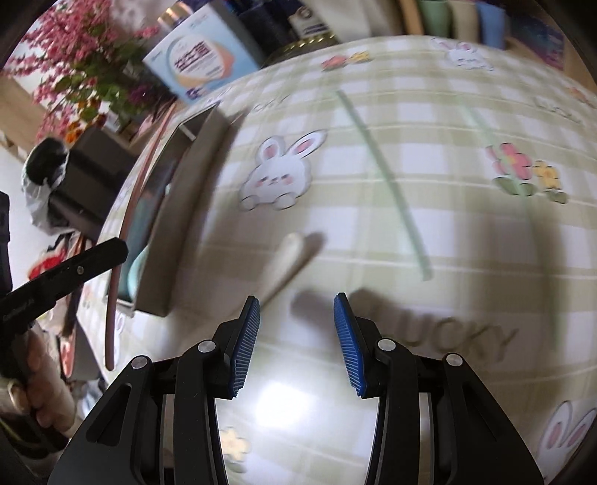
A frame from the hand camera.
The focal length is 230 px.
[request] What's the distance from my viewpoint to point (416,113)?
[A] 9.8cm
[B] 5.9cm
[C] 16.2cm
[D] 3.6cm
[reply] [C] 16.2cm
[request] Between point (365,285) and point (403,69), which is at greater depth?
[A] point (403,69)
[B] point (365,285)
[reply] [A] point (403,69)
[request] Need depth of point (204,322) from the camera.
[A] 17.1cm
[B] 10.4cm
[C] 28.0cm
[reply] [A] 17.1cm
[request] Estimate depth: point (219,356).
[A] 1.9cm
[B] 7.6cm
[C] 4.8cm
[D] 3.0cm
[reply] [B] 7.6cm
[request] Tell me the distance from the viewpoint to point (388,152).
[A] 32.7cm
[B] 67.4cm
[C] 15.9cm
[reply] [C] 15.9cm
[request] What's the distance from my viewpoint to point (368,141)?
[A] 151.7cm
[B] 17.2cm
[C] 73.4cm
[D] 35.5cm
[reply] [B] 17.2cm
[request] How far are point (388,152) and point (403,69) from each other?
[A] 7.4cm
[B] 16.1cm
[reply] [B] 16.1cm
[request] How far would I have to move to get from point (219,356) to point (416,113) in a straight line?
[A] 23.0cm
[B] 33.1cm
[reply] [A] 23.0cm
